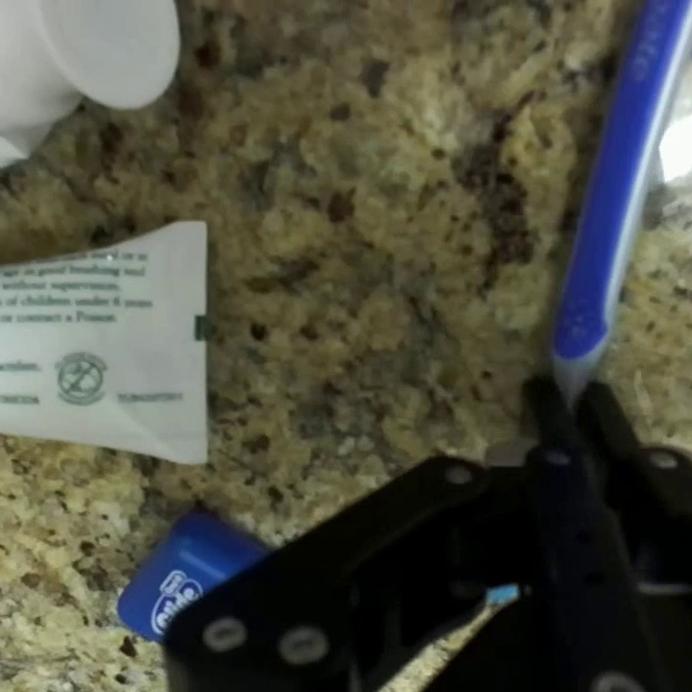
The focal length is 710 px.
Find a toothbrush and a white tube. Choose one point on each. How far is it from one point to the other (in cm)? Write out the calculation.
Toothbrush: at (625, 191), depth ≈ 14.2 cm
White tube: at (27, 351), depth ≈ 14.2 cm
Offset across the image ≈ 12.4 cm
Depth offset = 14.2 - 14.2 = 0.0 cm
Straight-line distance = √(offset across the image² + depth offset²) = √(12.4² + 0.0²) = 12.4 cm
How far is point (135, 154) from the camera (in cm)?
15.5
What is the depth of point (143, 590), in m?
0.19
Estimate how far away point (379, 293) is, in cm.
16.5
